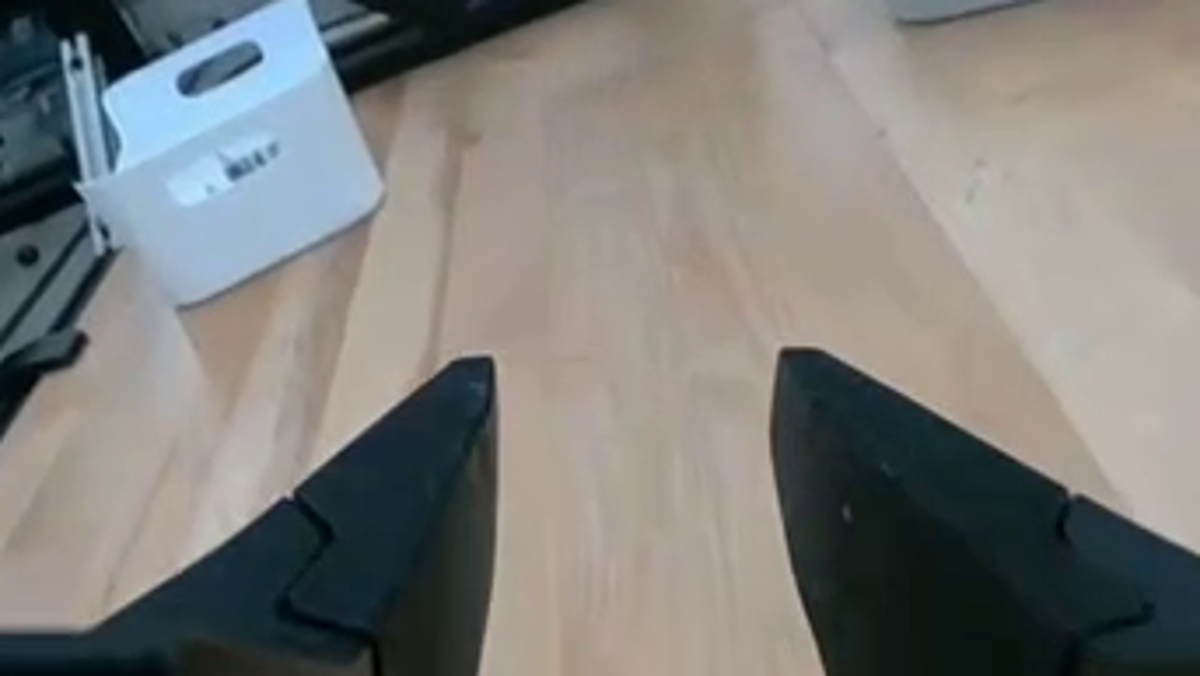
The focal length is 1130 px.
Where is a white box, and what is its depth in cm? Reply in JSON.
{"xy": [243, 180], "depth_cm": 54.7}
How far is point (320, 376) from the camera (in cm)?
46.2
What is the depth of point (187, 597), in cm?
6.1
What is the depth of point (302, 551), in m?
0.066
